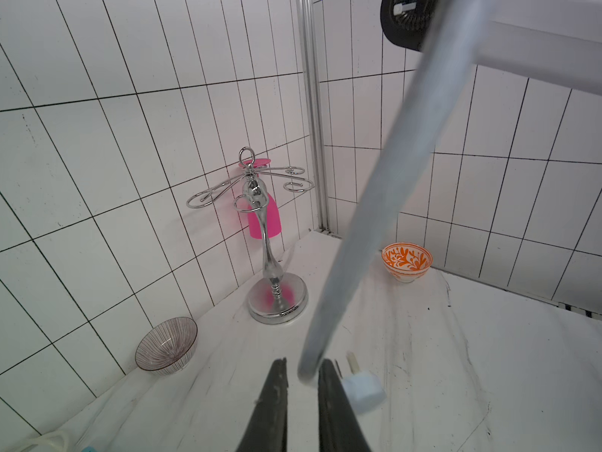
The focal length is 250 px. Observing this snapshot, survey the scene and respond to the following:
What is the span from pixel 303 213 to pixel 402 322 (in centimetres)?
44.1

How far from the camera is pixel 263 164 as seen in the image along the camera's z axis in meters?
0.560

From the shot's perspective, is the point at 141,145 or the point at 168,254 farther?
the point at 168,254

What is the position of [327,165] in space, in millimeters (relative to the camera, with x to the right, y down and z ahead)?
(87, -184, 827)

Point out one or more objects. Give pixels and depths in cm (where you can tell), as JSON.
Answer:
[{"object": "cord", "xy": [384, 187]}, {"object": "orange bowl", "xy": [407, 260], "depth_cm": 64.6}]

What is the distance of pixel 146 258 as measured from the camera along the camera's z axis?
0.496m

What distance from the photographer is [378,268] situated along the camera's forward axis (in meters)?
0.664

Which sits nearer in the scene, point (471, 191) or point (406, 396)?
point (406, 396)

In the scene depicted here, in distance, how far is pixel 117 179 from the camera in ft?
1.427

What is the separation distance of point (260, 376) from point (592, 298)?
684mm

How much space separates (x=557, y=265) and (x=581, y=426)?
0.309 metres

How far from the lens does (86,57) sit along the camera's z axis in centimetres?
37.6

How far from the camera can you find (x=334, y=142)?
775mm

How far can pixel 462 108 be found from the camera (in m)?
0.537

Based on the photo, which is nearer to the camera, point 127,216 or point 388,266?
point 127,216

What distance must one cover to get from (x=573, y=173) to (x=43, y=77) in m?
0.869

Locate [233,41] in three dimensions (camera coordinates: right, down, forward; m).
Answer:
(-0.144, -0.370, 0.544)

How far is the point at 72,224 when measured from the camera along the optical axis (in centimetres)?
40.2
